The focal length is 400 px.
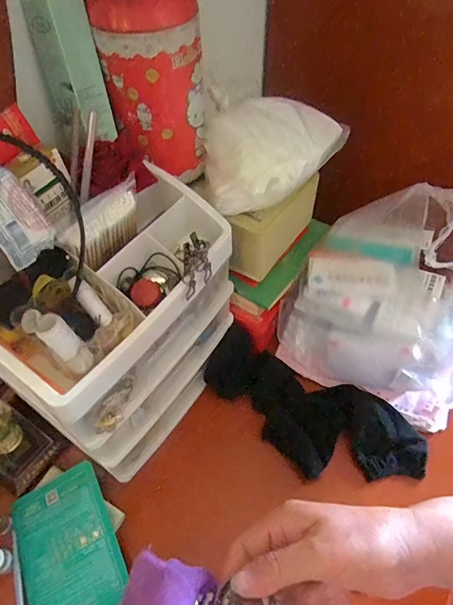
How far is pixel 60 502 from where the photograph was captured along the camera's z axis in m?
0.44

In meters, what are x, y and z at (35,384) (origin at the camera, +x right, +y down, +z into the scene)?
(-0.140, 0.060, 0.294)

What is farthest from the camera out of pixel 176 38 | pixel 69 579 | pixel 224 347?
pixel 224 347

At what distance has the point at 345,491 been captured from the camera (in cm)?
46.7

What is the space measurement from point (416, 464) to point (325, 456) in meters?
0.10

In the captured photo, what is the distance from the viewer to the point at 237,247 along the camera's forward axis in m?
0.47

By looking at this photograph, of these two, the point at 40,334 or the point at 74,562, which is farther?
the point at 74,562

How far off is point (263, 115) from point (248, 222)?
0.12 meters

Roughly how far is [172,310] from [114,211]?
0.331 feet

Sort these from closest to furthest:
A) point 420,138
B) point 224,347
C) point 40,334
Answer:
point 40,334 → point 224,347 → point 420,138

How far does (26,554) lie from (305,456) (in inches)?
12.86

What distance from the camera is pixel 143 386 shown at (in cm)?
39.0

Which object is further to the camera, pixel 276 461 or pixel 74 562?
pixel 276 461

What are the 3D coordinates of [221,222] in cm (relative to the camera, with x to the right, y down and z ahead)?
(-0.5, -7.9, 39.9)

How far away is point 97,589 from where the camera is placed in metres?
0.40

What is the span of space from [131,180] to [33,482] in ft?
1.20

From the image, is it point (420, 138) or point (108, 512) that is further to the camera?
point (420, 138)

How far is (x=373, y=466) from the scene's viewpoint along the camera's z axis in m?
0.48

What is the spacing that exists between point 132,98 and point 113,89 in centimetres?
1.9

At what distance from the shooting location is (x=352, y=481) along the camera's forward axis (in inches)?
18.60

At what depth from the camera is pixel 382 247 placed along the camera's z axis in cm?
50.0

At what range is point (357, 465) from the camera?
48.1 centimetres

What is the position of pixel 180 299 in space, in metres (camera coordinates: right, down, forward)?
(-0.042, -0.003, 0.363)
